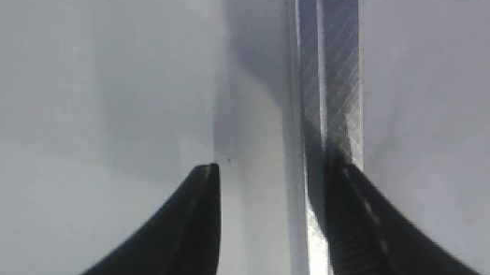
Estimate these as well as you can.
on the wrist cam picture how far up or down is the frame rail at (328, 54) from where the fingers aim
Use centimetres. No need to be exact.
up by 4 cm
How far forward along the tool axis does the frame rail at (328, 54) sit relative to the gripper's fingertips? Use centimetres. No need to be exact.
approximately 1 cm
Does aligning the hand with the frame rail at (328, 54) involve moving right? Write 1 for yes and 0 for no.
1
